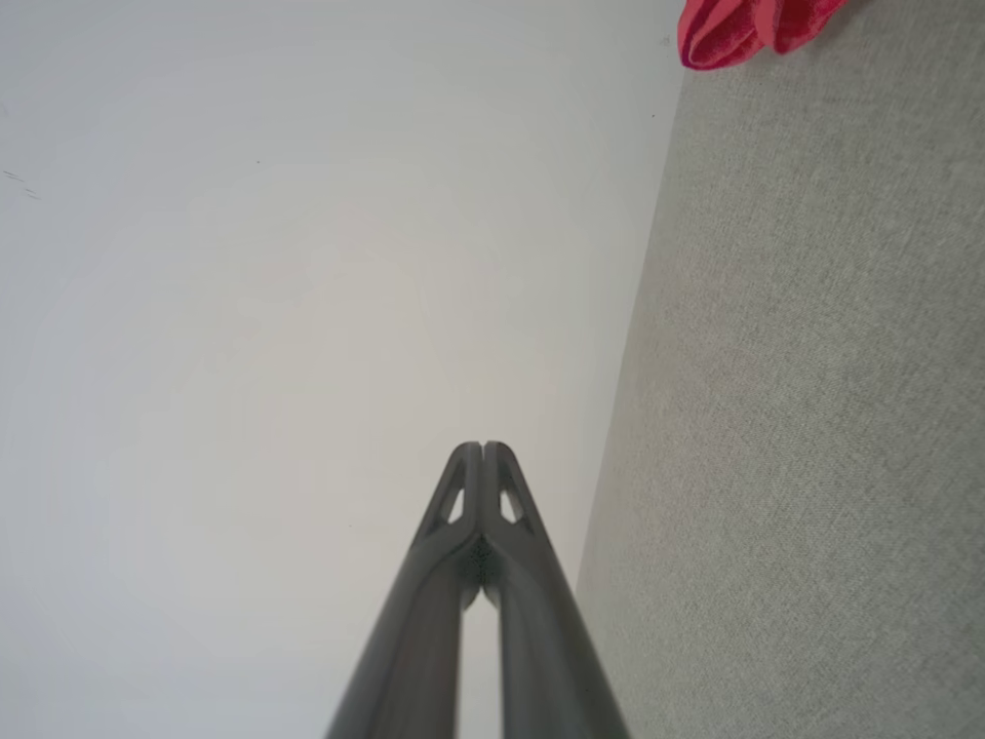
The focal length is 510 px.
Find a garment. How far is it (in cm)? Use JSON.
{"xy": [727, 27], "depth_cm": 18.9}
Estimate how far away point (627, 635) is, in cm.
37.1
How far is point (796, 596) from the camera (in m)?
0.186
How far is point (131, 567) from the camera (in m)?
0.742
